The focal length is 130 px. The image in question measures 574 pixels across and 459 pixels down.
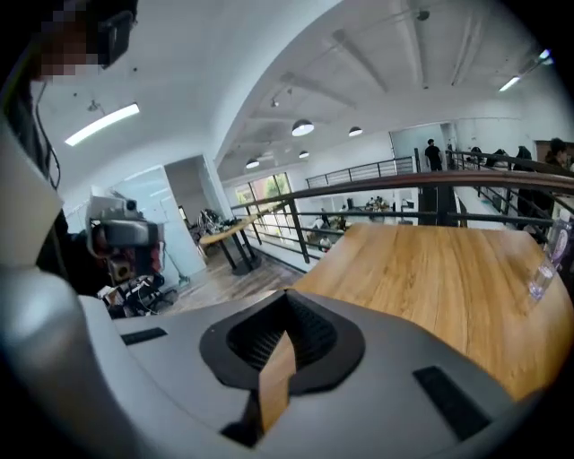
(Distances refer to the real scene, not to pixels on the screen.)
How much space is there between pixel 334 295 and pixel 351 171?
20.756 ft

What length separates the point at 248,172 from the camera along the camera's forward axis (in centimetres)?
512.9

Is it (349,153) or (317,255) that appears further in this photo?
(349,153)

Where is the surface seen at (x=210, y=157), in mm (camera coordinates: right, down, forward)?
(-1535, -1432, 2336)

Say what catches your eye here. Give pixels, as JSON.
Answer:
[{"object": "wooden worktop", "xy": [431, 268]}]

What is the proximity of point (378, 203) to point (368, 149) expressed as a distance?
2.750m

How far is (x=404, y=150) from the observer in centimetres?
365.0

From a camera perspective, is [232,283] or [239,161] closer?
[232,283]

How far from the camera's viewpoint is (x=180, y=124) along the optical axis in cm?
184.4

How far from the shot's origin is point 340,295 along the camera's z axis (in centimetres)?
35.9

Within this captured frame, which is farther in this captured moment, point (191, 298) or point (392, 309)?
point (191, 298)

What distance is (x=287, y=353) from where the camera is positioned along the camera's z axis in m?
0.275

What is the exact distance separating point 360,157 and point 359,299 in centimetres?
620.5

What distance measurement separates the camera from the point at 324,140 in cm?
545.8

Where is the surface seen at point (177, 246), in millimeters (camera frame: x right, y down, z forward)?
(-2073, 330, 2155)

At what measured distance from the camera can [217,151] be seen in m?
2.104

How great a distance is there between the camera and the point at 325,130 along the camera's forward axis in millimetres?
5059

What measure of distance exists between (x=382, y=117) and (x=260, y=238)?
5610mm
